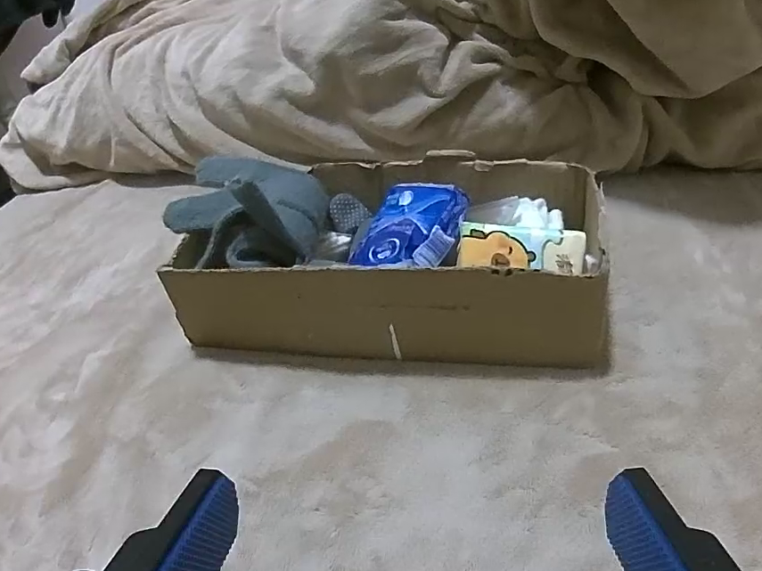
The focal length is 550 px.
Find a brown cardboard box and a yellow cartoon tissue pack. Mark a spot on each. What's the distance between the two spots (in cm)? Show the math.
Brown cardboard box: at (387, 314), depth ≈ 28.6 cm
Yellow cartoon tissue pack: at (486, 245), depth ≈ 27.2 cm
Gap across the image ≈ 6.1 cm
Depth gap = 28.6 - 27.2 = 1.4 cm
Distance = √(gap across the image² + depth gap²) = √(6.1² + 1.4²) = 6.3 cm
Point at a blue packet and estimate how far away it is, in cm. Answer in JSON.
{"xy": [417, 221], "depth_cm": 30.9}
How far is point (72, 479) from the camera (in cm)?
26.9
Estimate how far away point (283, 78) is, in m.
0.466
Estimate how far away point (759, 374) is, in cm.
26.4
